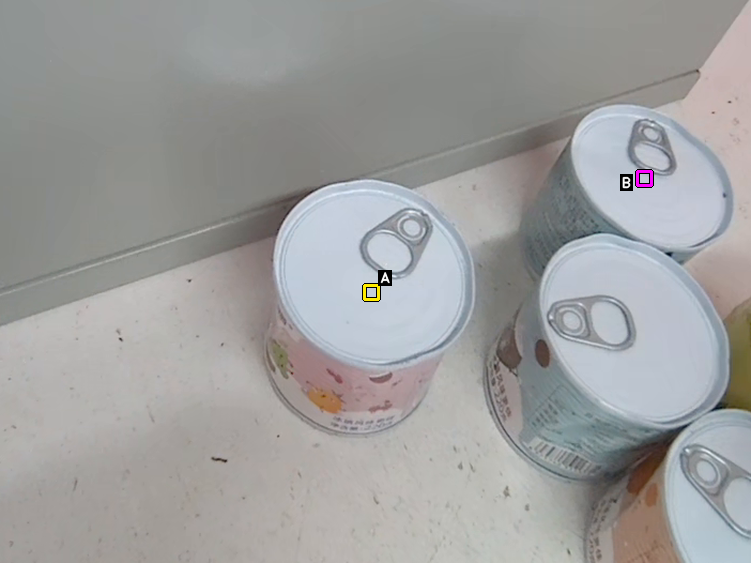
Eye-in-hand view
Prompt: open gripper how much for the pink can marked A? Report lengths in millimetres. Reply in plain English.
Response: The pink can marked A has a width of 70 millimetres.

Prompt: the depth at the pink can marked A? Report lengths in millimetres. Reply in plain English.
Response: From the lens, the pink can marked A is about 257 millimetres away.

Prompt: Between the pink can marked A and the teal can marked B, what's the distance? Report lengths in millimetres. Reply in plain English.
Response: In the real scene, the pink can marked A and the teal can marked B are separated by 139 millimetres, point to point.

